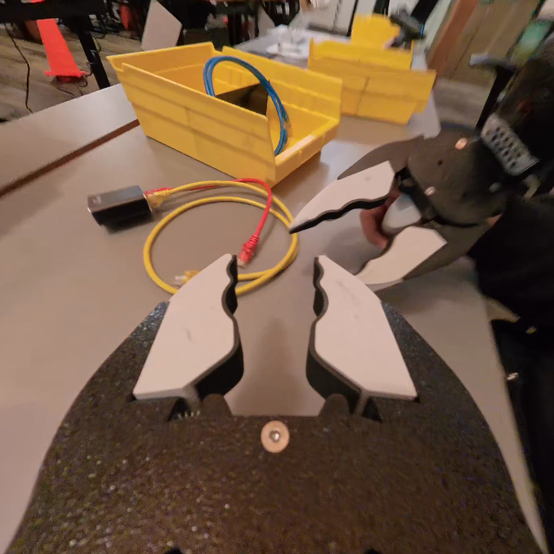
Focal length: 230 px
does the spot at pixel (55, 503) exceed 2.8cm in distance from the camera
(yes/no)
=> Yes
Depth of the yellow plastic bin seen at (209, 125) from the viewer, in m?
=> 0.311m
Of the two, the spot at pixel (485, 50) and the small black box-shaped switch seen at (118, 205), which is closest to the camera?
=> The small black box-shaped switch seen at (118, 205)
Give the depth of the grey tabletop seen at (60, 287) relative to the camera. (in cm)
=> 22.5cm
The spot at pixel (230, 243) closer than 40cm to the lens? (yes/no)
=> Yes
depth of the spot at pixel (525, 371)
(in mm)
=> 268mm
